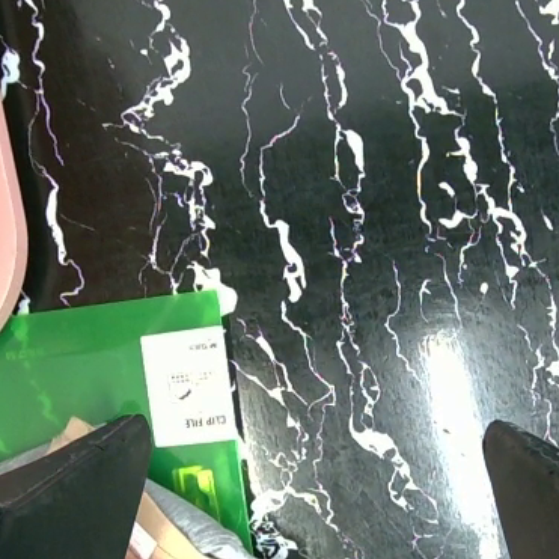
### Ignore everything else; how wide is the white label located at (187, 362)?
0.053 meters

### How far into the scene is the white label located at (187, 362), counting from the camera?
0.364 meters

